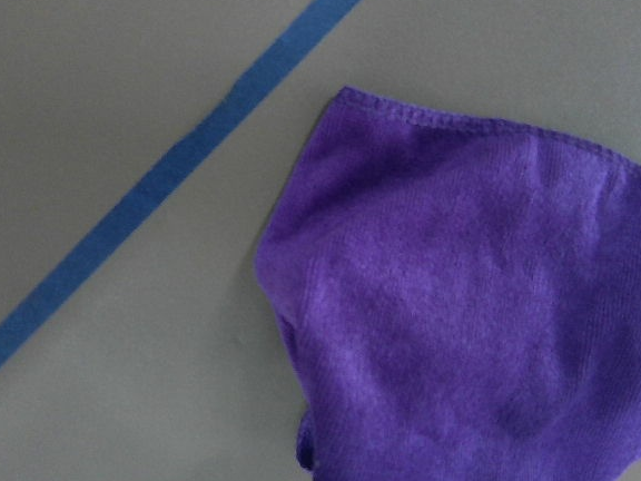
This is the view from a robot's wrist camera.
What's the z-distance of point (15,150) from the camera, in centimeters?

16.2 centimeters.

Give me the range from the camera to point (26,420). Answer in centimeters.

About 18.6 centimeters.

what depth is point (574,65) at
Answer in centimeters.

About 17.1 centimeters.

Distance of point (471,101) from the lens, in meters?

It's roughly 0.171 meters from the lens.

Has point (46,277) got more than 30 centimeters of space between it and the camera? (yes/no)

no

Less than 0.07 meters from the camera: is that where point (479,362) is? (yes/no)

no

